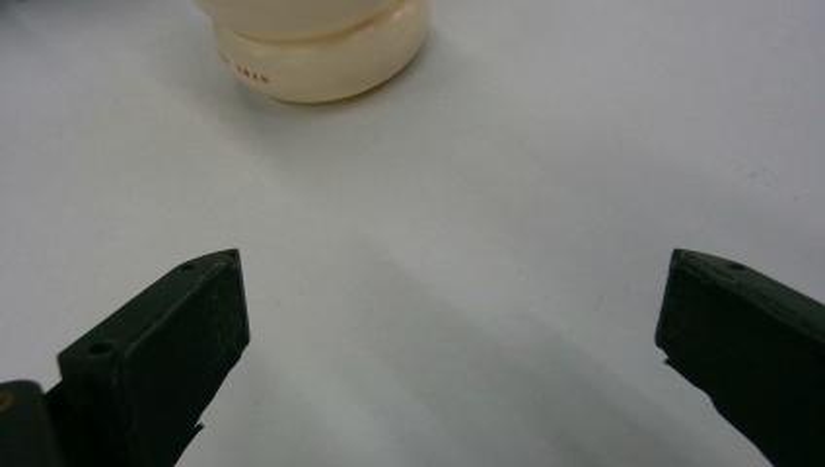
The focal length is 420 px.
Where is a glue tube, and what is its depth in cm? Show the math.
Pixel: (310, 51)
Edges: (218, 51), (415, 51)
Span in pixels = 415 - 218 = 197 px
Actual span ≈ 8.6 cm
Depth = focal length × actual span / span in pixels = 420 × 8.6 / 197 = 18.3 cm
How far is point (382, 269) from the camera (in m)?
0.15
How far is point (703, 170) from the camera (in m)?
0.16
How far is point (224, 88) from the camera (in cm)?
20.9
